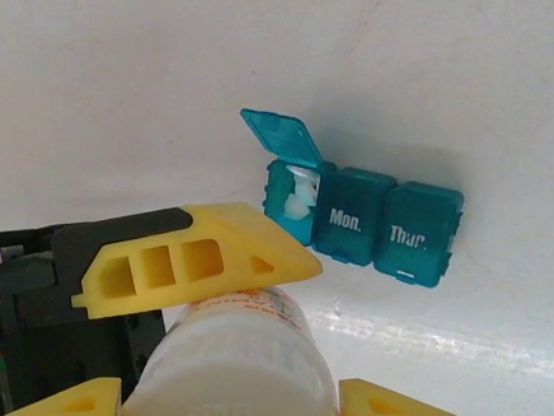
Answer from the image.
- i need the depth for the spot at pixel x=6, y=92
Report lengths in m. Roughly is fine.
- About 0.35 meters.
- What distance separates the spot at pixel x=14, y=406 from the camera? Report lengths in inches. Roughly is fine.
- About 5 inches.
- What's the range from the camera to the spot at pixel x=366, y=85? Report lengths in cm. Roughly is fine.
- About 23 centimeters.
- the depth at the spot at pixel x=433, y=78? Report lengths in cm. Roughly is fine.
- About 22 centimeters.
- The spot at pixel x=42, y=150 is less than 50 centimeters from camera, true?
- Yes.
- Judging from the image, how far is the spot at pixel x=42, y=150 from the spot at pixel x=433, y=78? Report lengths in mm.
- About 263 millimeters.
